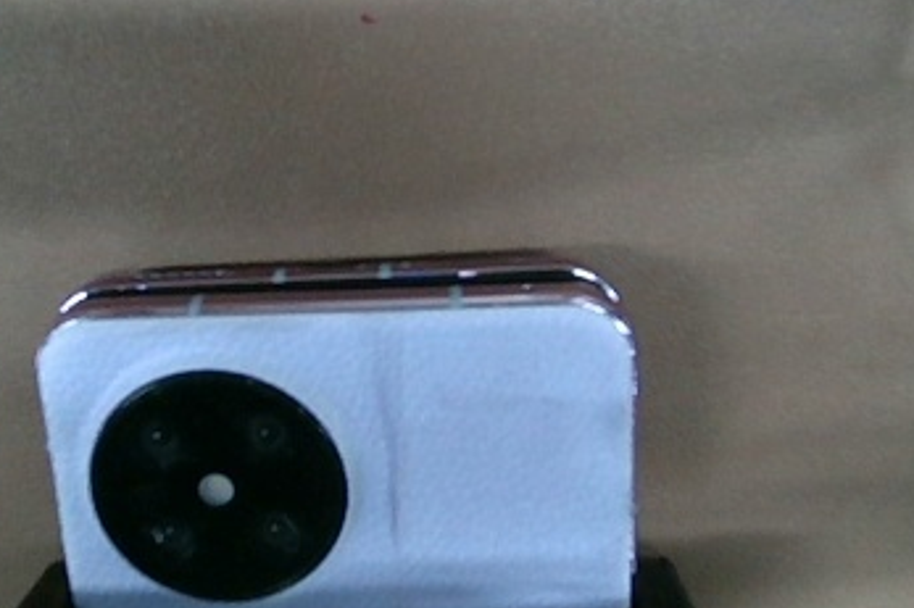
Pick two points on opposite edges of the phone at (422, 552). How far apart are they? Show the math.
True span ≈ 7.2 cm
Opposite edges: (70, 567), (633, 544)
Apparent span = √((633 - 70)² + (567 - 544)²) = 563 px
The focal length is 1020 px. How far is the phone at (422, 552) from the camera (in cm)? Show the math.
Depth = focal length · true span / apparent span = 1020 · 7.2 / 563 = 13.0 cm
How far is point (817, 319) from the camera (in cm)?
14.2
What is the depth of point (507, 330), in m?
0.121
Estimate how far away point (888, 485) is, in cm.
14.8
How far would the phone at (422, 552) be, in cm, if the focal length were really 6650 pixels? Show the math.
Depth = focal length · true span / apparent span = 6650 · 7.2 / 563 = 85.0 cm
